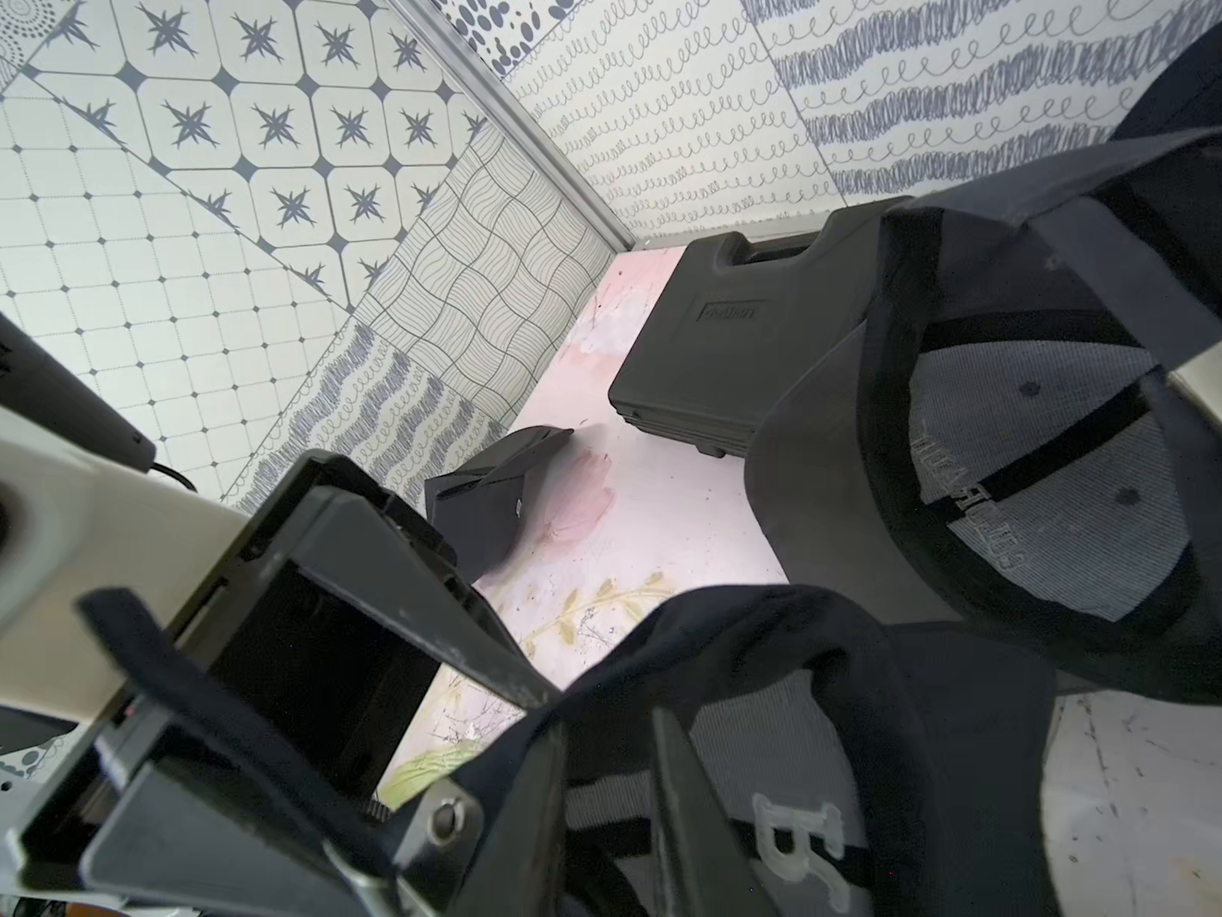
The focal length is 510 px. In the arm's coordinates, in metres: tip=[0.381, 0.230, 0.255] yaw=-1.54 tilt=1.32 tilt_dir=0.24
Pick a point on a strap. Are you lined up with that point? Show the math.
Strap: at (1083, 240)
Where the gripper would land if it went straight down: (603, 741)
Gap right in the picture ≈ 0.140 m
Gap up in the picture ≈ 0.136 m
Picture right, in the arm's axes = (cos(yaw), sin(yaw)) = (cos(-1.54), sin(-1.54)) = (0.031, -1.000)
Picture up, in the arm's axes = (-sin(yaw), cos(yaw)) = (1.000, 0.031)
Move = gap right × picture right + gap up × picture up = 0.140 × (0.031, -1.000) + 0.136 × (1.000, 0.031) = (0.140, -0.136) m
Target = tip + move = (0.381, 0.230) + (0.140, -0.136) = (0.521, 0.094) m
Length of the move = √(0.140² + (-0.136)²) = 0.195 m
Lined up (within 0.02 m)? 0.195 ≥ 0.02, so no
